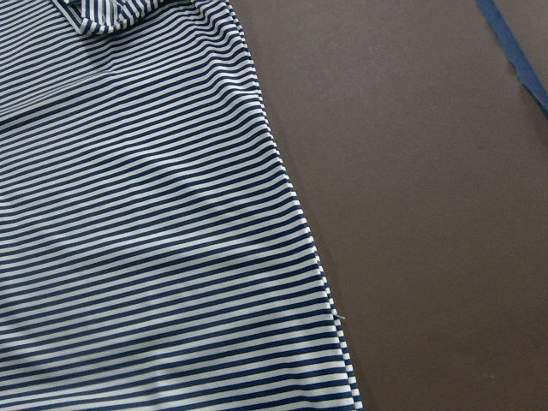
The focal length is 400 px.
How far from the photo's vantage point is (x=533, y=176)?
0.227 metres

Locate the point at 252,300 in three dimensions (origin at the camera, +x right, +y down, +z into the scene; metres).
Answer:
(-0.014, 0.059, 0.242)

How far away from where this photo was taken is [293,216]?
0.247 meters

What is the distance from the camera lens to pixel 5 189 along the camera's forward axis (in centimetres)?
30.8

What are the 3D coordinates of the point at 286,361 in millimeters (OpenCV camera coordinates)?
(7, 90, 227)

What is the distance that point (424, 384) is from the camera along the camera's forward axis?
21.3 cm

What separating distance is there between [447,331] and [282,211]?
11.6 cm

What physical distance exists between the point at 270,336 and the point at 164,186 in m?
0.125

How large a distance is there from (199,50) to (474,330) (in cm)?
26.1

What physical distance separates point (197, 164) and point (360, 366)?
6.52 inches

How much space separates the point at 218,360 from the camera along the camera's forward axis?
0.238 metres

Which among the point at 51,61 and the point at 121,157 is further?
the point at 51,61

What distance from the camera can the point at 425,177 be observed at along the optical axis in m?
0.241

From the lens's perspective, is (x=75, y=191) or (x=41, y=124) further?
(x=41, y=124)

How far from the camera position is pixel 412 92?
0.841 feet

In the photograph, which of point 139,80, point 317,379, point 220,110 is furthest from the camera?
point 139,80

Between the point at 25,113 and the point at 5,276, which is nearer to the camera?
the point at 5,276

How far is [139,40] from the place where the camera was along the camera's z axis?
1.043 feet

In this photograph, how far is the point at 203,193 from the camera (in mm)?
267

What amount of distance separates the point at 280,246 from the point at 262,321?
1.83 inches

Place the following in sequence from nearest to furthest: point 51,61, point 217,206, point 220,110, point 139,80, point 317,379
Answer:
point 317,379, point 217,206, point 220,110, point 139,80, point 51,61

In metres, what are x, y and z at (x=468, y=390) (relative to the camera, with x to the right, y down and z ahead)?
(0.102, 0.098, 0.207)

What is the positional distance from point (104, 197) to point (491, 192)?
0.838 feet
